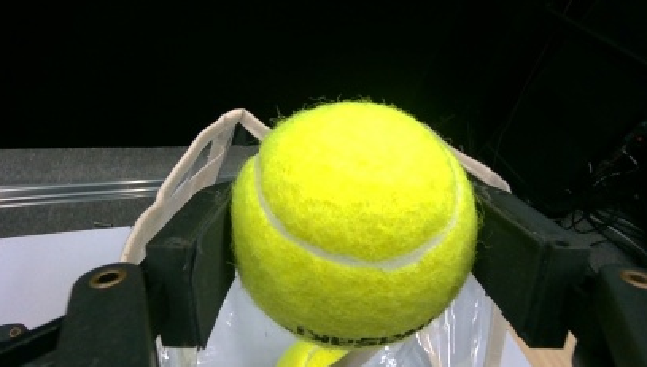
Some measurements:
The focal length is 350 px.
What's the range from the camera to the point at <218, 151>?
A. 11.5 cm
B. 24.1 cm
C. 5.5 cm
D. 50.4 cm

B

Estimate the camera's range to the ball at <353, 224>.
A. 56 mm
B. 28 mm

A

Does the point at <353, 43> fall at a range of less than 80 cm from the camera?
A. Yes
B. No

B

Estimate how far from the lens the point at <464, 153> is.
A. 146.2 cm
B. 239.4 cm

A

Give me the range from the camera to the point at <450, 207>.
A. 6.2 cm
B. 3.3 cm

A

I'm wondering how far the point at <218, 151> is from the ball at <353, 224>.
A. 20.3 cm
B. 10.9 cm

A

